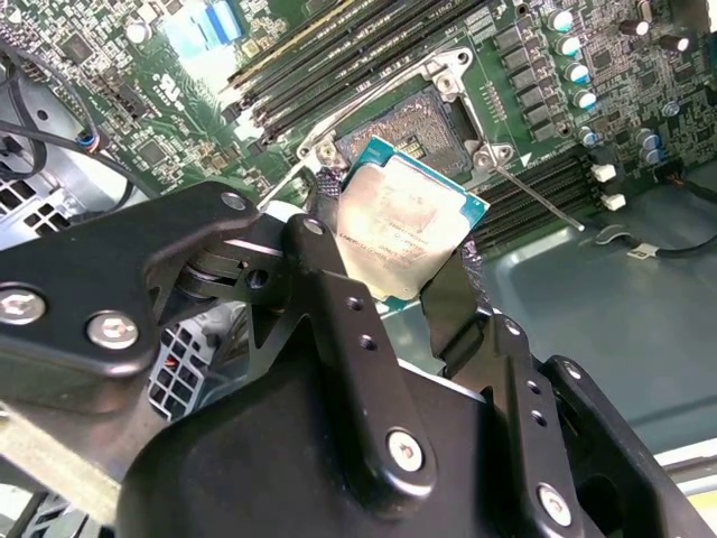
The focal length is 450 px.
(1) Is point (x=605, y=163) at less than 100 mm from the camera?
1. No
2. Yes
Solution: 1.
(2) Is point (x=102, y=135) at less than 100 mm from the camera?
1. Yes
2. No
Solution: 2.
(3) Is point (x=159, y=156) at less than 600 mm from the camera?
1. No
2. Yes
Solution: 2.
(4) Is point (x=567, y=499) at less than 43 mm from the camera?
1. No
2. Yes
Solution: 1.
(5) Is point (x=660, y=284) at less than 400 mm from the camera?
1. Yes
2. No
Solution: 1.
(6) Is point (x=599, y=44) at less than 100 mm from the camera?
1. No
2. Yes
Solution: 1.
